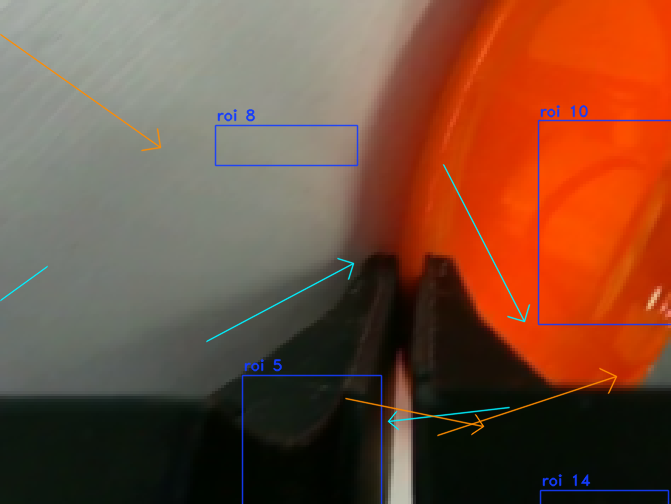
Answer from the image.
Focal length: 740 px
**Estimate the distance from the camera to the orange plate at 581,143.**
17.0 cm

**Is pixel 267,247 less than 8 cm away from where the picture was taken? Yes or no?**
no

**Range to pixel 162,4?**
9.8 cm

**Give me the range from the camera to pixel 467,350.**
9.4 cm

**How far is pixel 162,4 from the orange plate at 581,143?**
10.9 cm

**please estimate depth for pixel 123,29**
9.7 cm

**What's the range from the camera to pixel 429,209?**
13.3 cm

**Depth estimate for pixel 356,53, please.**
12.2 cm

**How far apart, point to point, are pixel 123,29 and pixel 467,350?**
6.0 cm

